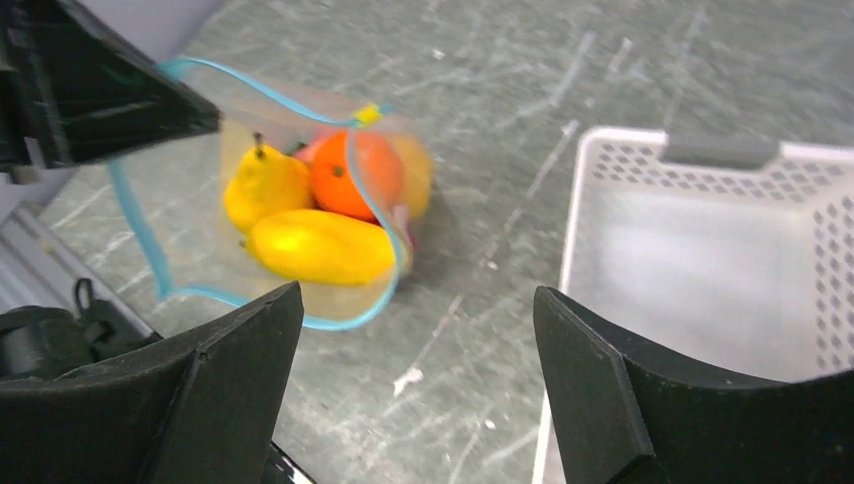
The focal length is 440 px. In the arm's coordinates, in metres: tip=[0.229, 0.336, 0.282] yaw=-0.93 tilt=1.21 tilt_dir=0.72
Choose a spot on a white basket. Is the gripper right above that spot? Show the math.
White basket: pixel (704, 272)
Going straight down, the gripper lands at: (492, 355)
Error right in the picture: about 0.189 m
Error up in the picture: about 0.068 m
Picture right, in the arm's axes = (cos(yaw), sin(yaw)) = (cos(-0.93), sin(-0.93)) = (0.598, -0.802)
Picture up, in the arm's axes = (-sin(yaw), cos(yaw)) = (0.802, 0.598)
Move = error right * picture right + error up * picture up = 0.189 * (0.598, -0.802) + 0.068 * (0.802, 0.598) = (0.168, -0.111) m
New position = tip + move = (0.229, 0.336) + (0.168, -0.111) = (0.397, 0.225) m
Distance to move = sqrt(0.168^2 + (-0.111)^2) = 0.201 m
Lined up (within 0.02 m)? 0.201 >= 0.02, so no
